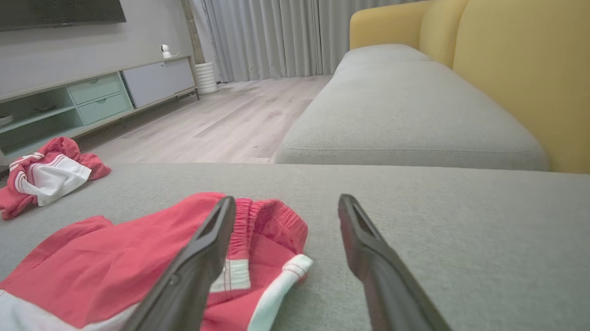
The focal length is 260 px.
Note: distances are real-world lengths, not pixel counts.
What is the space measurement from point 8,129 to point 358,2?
11.294 feet

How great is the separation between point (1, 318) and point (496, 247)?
0.446 m

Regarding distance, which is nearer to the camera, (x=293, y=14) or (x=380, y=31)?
(x=380, y=31)

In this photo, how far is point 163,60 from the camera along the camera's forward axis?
2455 millimetres

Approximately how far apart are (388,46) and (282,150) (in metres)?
1.939

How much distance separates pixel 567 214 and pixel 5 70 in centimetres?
267.6

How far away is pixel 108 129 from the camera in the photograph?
2.311 metres

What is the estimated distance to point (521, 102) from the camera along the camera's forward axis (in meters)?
0.657

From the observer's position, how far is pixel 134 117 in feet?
8.619

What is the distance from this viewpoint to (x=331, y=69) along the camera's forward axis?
3538mm

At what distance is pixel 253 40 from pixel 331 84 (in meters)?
2.984

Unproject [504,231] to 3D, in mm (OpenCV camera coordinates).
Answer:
(195, 62, 238)

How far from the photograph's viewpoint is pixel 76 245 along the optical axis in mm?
257

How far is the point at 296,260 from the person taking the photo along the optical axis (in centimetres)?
18.5

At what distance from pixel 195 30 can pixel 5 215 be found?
129.88 inches

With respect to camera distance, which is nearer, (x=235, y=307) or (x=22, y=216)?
(x=235, y=307)

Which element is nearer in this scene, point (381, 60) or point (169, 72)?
point (381, 60)

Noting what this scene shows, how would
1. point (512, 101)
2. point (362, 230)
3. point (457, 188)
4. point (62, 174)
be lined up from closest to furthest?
point (362, 230)
point (457, 188)
point (62, 174)
point (512, 101)

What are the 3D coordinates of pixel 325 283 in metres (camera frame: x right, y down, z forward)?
(0.025, 0.096, 0.202)

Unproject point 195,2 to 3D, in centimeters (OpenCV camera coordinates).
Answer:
(-131.3, -215.2, 342.9)

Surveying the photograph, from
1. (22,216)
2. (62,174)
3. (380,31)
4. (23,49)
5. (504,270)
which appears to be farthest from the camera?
(380,31)

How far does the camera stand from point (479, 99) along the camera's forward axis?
0.682 meters

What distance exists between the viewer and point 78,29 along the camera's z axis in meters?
2.031
